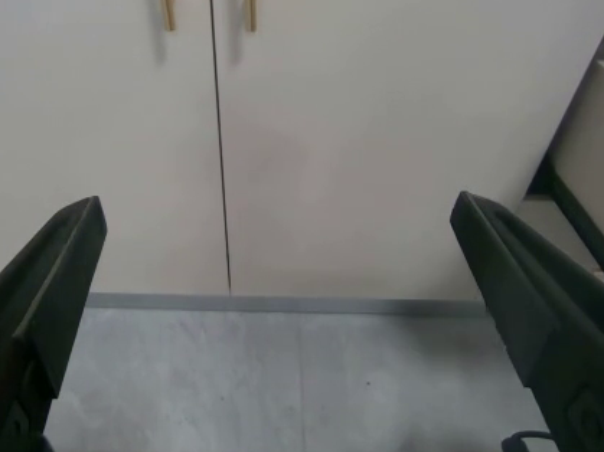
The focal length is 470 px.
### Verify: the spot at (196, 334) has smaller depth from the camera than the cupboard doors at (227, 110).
nope

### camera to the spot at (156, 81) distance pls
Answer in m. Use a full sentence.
From the look of it, the spot at (156, 81) is 0.486 meters from the camera.

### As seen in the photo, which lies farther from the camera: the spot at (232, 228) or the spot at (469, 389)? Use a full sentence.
Ranking the spot at (232, 228) and the spot at (469, 389) by depth, the farther comes out as the spot at (469, 389).

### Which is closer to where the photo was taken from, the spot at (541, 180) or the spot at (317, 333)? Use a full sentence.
Comparing how far the spot at (541, 180) and the spot at (317, 333) are from the camera, the nearer is the spot at (541, 180).

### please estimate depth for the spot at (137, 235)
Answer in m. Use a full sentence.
The spot at (137, 235) appears at a camera distance of 0.639 meters.

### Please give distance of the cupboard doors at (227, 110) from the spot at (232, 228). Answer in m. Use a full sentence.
The distance from the cupboard doors at (227, 110) to the spot at (232, 228) is 0.182 meters.

